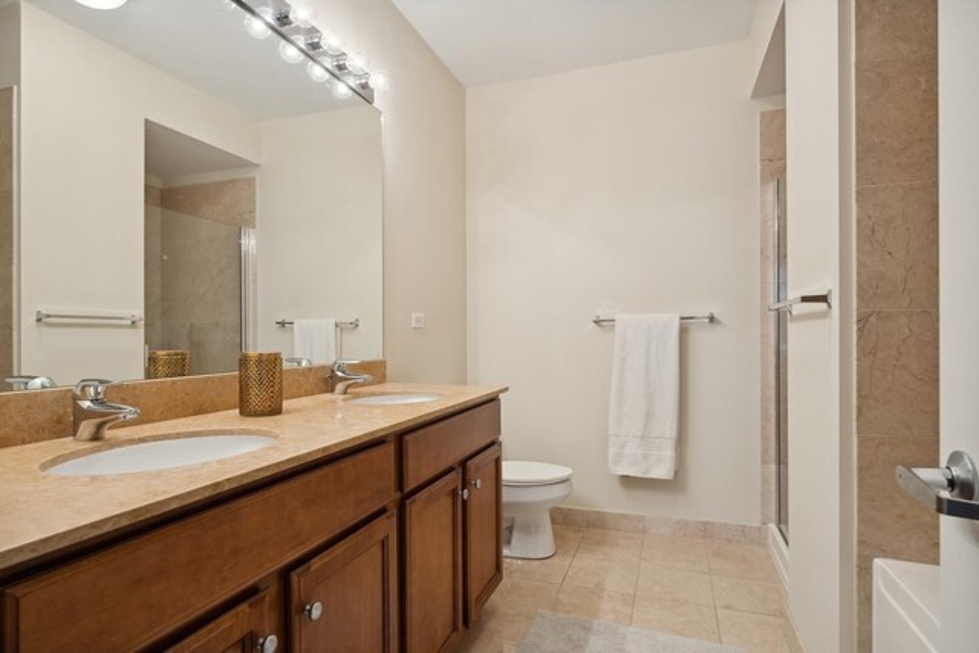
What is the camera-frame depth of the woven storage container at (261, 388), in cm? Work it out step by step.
Opposite edges: (260, 352), (260, 417)
True size across the view: about 16.3 cm
Apparent size = 417 - 352 = 65 px
Focal length: about 520 px
Distance from the camera = focal length * true size / apparent size = 520 * 16.3 / 65 = 130.4 cm
